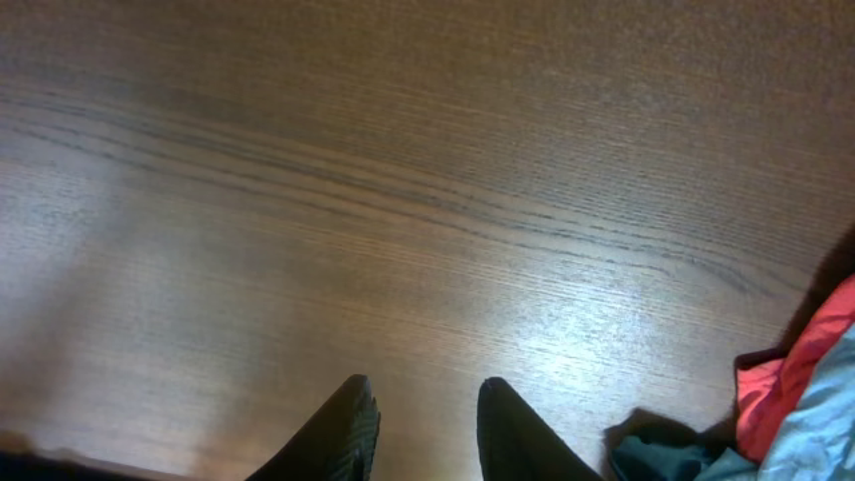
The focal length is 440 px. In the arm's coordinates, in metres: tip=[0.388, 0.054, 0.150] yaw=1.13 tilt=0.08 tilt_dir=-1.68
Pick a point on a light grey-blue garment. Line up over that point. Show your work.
Light grey-blue garment: at (808, 456)
Where the gripper would land: (447, 176)
Offset right in the picture ≈ 0.226 m
Offset up in the picture ≈ -0.161 m
Picture right, in the arm's axes = (cos(yaw), sin(yaw)) = (cos(1.13), sin(1.13)) = (0.427, 0.904)
Picture up, in the arm's axes = (-sin(yaw), cos(yaw)) = (-0.904, 0.427)
Move = offset right * picture right + offset up * picture up = 0.226 * (0.427, 0.904) + (-0.161) * (-0.904, 0.427) = (0.242, 0.136) m
New position = tip + move = (0.388, 0.054) + (0.242, 0.136) = (0.630, 0.190) m
Distance to move = sqrt(0.242^2 + 0.136^2) = 0.278 m
Lined up before the move (within 0.02 m)? 0.278 >= 0.02, so no
